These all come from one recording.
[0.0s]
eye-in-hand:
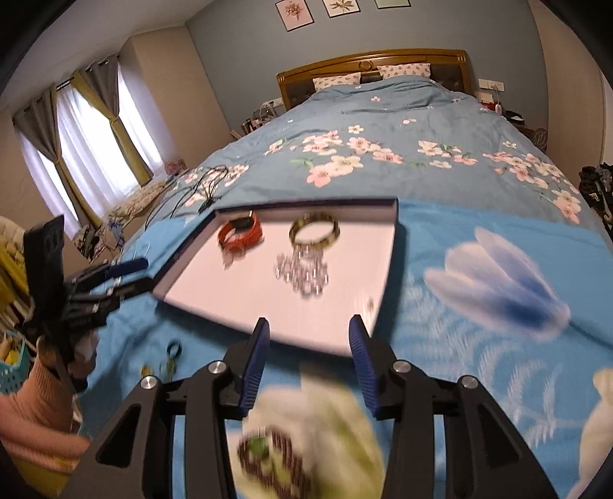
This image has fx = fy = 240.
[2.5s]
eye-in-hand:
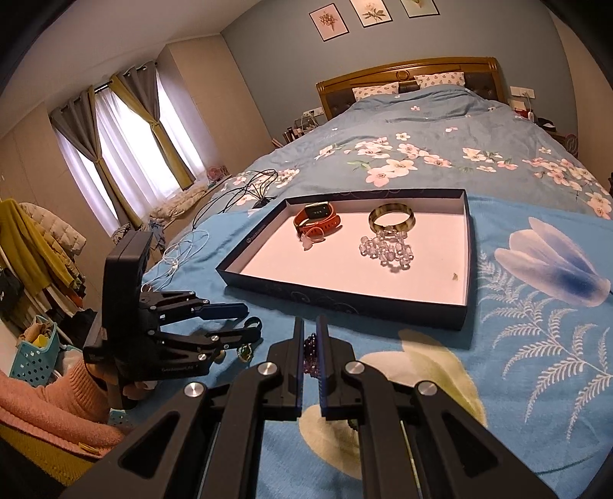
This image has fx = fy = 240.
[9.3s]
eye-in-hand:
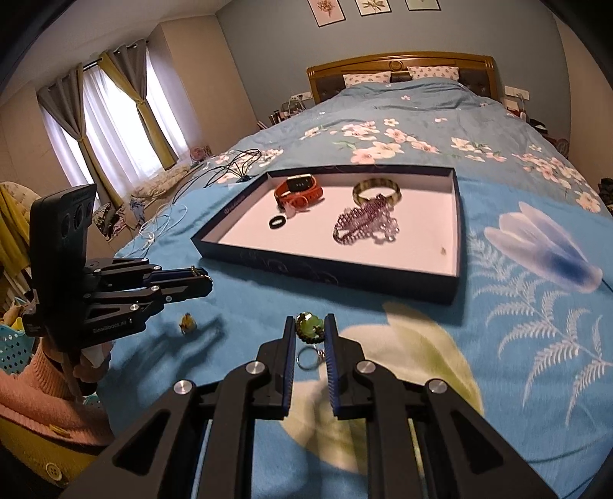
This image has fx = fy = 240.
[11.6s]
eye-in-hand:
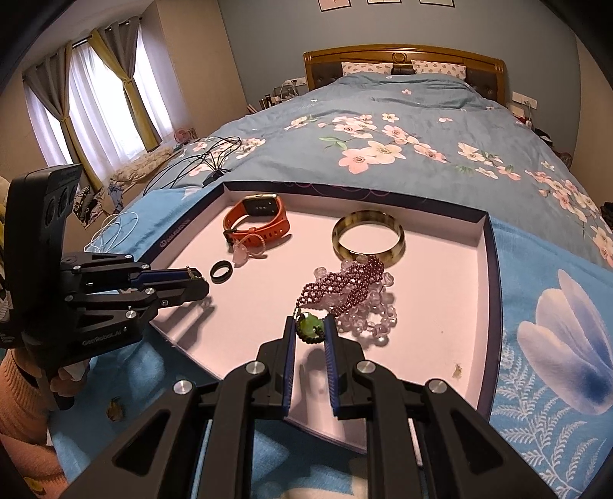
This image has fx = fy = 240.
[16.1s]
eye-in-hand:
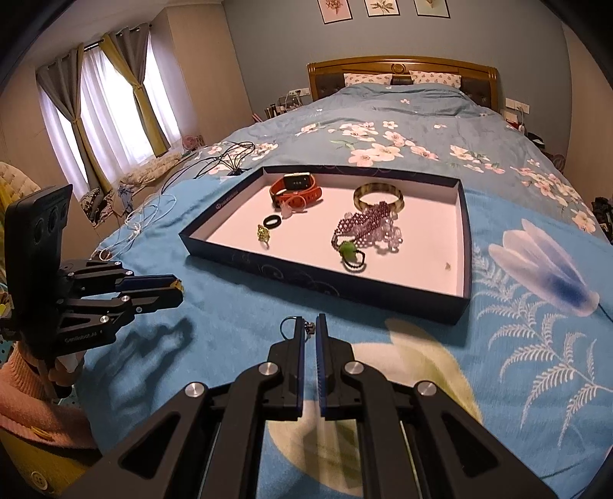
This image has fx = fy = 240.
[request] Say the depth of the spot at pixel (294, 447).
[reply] 111 millimetres
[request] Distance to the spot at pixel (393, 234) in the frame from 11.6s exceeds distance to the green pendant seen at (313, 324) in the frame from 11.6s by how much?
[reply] 74 millimetres
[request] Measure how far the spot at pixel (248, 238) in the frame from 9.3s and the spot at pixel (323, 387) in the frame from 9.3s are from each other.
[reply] 212 millimetres
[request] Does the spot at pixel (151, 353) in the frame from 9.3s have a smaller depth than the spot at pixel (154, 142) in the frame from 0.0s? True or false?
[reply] true
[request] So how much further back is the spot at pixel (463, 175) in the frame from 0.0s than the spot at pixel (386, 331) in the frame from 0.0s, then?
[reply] 260 millimetres
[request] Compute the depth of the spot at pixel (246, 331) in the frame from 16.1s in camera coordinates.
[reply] 180 millimetres
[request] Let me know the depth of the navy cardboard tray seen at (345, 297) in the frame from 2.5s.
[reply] 198 millimetres
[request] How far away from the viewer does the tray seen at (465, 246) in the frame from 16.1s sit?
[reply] 170 millimetres
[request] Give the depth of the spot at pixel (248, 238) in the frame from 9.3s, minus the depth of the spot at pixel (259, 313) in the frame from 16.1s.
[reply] 106 millimetres
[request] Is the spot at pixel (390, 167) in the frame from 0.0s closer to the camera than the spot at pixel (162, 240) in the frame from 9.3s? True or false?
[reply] false
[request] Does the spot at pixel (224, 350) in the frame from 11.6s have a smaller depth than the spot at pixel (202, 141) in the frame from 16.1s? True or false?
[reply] true
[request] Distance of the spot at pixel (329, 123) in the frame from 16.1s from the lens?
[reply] 800 millimetres
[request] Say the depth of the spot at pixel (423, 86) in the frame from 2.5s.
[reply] 1326 millimetres
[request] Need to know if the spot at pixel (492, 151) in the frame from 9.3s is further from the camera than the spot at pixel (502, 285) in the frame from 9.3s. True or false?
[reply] true
